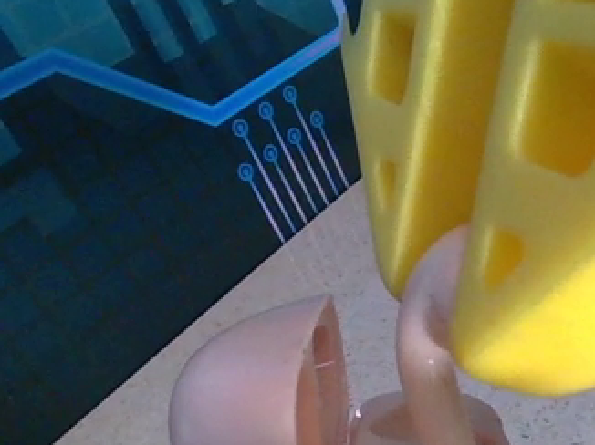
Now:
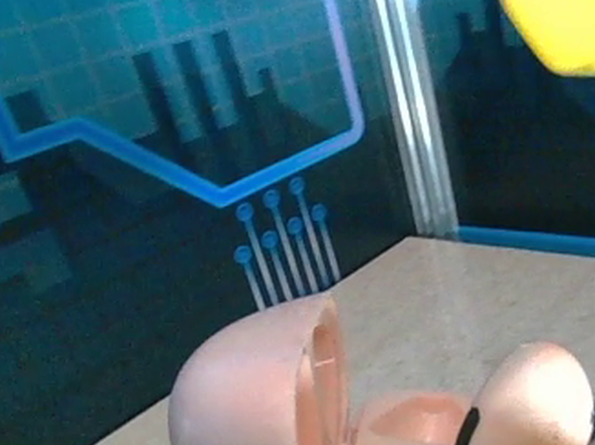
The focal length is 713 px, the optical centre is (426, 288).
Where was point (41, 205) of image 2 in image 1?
[30, 145]
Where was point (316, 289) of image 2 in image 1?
[326, 200]
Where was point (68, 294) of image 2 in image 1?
[76, 233]
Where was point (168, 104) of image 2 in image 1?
[142, 24]
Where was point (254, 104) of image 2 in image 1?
[231, 13]
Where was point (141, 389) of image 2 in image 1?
[167, 317]
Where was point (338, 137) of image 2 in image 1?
[325, 37]
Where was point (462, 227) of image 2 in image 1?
hidden
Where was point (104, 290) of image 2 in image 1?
[112, 225]
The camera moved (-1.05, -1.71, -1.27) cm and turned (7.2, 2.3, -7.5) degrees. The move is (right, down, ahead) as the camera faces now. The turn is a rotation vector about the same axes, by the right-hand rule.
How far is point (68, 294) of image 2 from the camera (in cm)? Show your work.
Same point in image 1: (76, 233)
Lens distortion: small
Corrected for the turn = (76, 233) rotated by (-7.2, -2.3, 7.5) degrees = (47, 274)
Shift in x = 47 - 68 = -21 px
Pixels from centre = 47 - 426 = -379 px
Depth = (focal length * move right - pixels from centre * move ahead) / shift = (713 * (-1.05) - (-379) * (-1.27)) / (-21) = (-748.65 - 481.33) / (-21) = -1229.98 / (-21) = 58.6 cm
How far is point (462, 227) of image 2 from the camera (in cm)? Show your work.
Same point in image 1: hidden, so can't triangulate
Depth: about 93.1 cm
